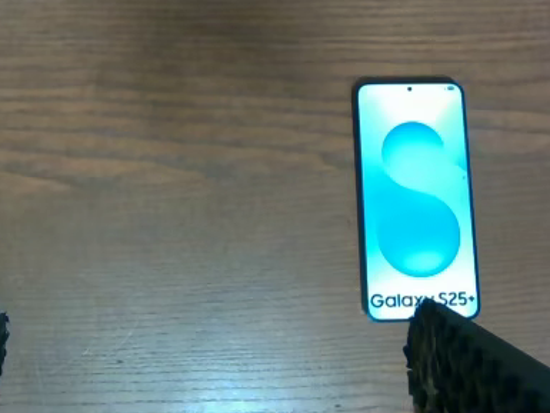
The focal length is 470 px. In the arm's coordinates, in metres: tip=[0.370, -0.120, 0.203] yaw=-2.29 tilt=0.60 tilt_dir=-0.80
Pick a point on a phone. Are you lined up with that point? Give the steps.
Phone: pixel (415, 195)
Spot straight below the gripper: (189, 259)
Gap right in the image ≈ 0.146 m
Gap up in the image ≈ 0.043 m
Image right, in the arm's axes = (cos(yaw), sin(yaw)) = (cos(-2.29), sin(-2.29)) = (-0.659, -0.752)
Image up, in the arm's axes = (-sin(yaw), cos(yaw)) = (0.752, -0.659)
Move = gap right · image right + gap up · image up = 0.146 · (-0.659, -0.752) + 0.043 · (0.752, -0.659) = (-0.064, -0.138) m
Goal = tip + move = (0.370, -0.120) + (-0.064, -0.138) = (0.306, -0.258) m
Distance to move = √((-0.064)² + (-0.138)²) = 0.152 m
Lined up (within 0.02 m)? 0.152 ≥ 0.02, so no
